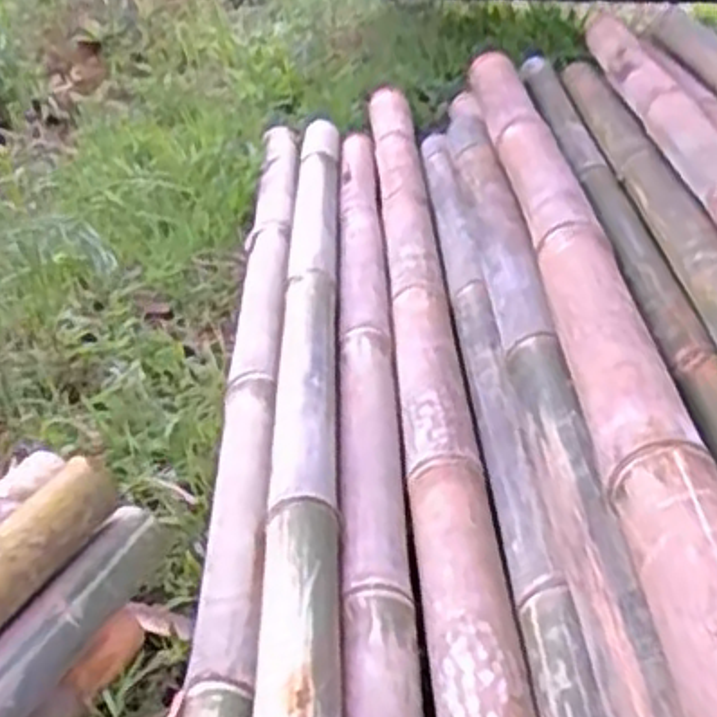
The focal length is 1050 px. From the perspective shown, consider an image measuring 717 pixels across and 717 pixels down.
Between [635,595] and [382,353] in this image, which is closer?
[635,595]

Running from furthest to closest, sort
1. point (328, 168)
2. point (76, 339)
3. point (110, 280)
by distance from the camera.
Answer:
1. point (328, 168)
2. point (110, 280)
3. point (76, 339)

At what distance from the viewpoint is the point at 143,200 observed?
6.629ft

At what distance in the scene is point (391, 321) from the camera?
1.431m

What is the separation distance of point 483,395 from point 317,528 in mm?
357

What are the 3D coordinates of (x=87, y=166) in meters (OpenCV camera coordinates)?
(-0.550, -0.389, 2.122)

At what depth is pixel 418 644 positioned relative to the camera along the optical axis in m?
0.903

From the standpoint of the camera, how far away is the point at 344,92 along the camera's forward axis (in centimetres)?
261.6

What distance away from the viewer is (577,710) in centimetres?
81.0

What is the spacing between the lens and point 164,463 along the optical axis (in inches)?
47.86

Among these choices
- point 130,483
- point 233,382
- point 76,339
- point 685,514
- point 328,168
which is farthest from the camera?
point 328,168

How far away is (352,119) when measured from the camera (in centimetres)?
251.5

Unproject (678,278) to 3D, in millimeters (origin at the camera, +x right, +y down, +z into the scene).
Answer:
(360, -90, 1197)

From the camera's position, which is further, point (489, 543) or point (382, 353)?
point (382, 353)

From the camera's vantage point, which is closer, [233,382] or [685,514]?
[685,514]

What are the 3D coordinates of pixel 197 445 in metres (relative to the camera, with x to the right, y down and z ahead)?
(-0.192, 0.104, 1.240)

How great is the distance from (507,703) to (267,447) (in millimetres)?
429

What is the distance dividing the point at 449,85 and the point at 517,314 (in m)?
1.662

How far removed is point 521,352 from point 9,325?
2.325ft

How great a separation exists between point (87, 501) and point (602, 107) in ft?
4.263

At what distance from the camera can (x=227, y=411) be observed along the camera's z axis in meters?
1.272

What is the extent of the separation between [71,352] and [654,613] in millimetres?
951

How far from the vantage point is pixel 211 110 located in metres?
2.545
